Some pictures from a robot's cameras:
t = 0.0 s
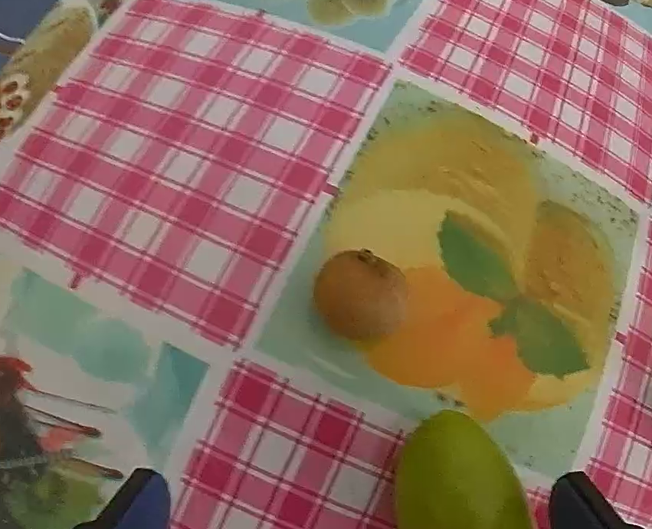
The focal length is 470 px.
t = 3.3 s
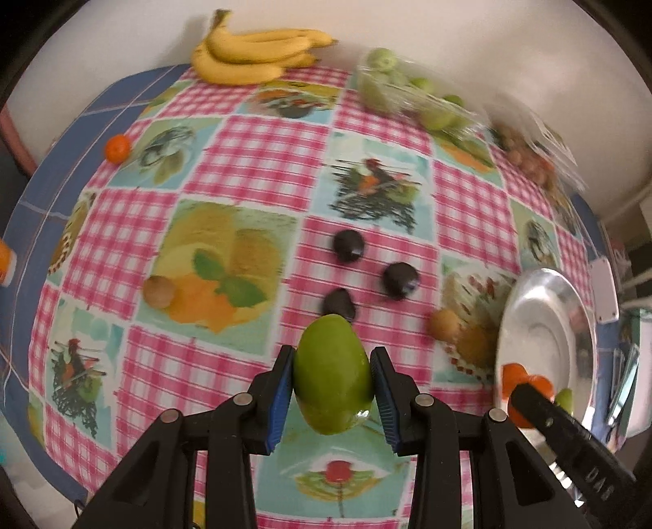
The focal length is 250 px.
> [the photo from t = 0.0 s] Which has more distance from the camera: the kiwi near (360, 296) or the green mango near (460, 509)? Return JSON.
{"value": "kiwi"}
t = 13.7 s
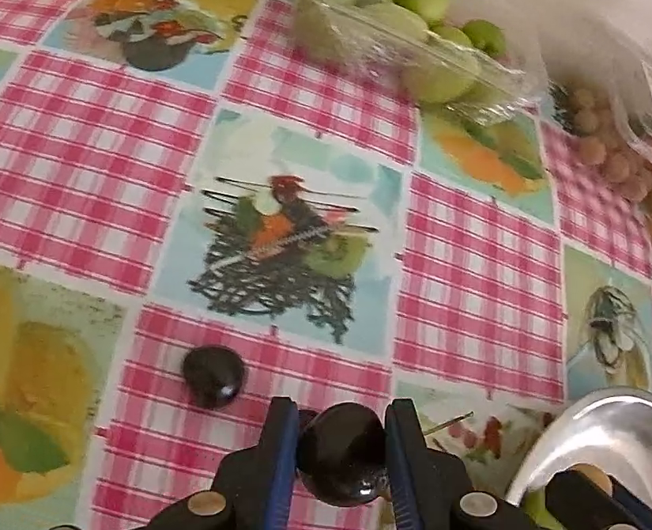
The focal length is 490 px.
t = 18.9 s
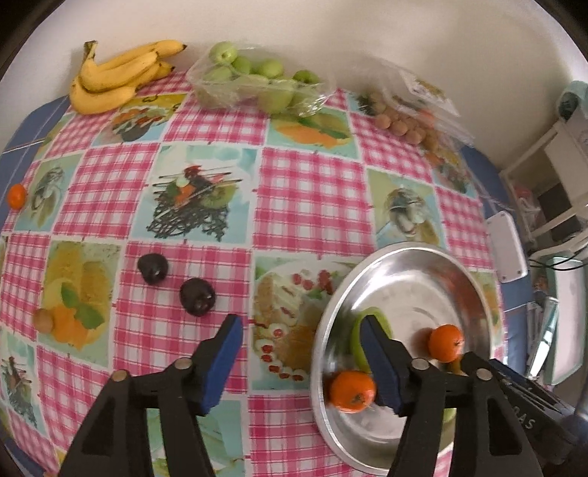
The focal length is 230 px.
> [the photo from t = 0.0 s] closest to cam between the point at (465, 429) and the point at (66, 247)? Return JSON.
{"value": "point at (465, 429)"}
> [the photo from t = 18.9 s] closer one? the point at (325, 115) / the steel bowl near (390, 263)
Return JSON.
{"value": "steel bowl near (390, 263)"}
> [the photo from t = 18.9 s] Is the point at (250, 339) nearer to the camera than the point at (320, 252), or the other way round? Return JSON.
{"value": "point at (250, 339)"}
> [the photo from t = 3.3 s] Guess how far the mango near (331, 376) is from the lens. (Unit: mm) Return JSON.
{"value_mm": 93}
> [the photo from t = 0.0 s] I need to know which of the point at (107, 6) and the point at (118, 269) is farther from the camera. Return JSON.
{"value": "point at (107, 6)"}
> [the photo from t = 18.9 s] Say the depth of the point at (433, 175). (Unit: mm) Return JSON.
{"value_mm": 300}
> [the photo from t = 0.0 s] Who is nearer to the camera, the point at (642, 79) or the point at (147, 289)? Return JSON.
{"value": "point at (147, 289)"}
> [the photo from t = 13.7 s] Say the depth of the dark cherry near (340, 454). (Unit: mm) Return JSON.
{"value_mm": 114}
